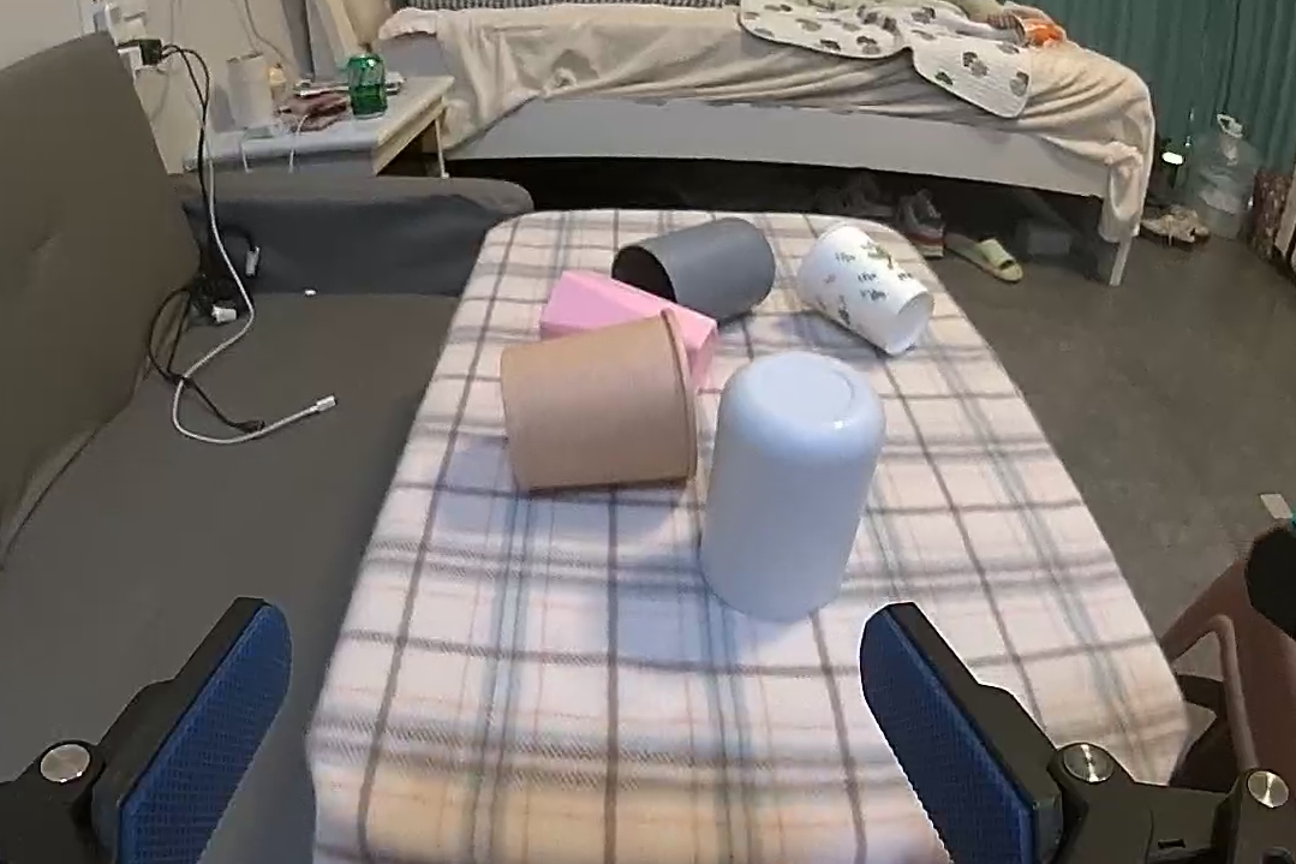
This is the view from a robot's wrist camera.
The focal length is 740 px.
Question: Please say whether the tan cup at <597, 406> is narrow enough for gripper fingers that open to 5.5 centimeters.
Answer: No.

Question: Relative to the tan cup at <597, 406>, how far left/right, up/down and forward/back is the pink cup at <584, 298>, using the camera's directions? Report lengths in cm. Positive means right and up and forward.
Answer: [-0.5, 6.4, 9.5]

